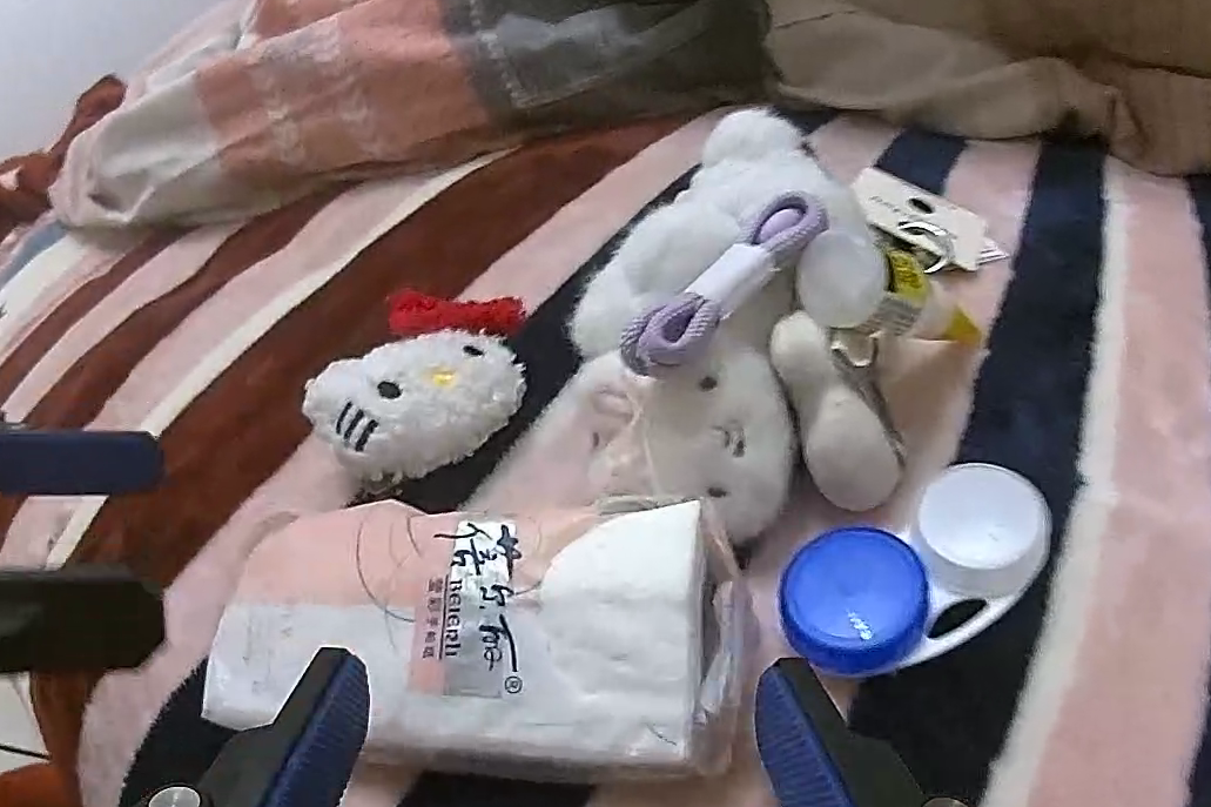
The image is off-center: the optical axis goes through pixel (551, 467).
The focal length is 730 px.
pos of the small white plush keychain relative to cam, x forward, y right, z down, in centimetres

17.2, -3.5, -1.8

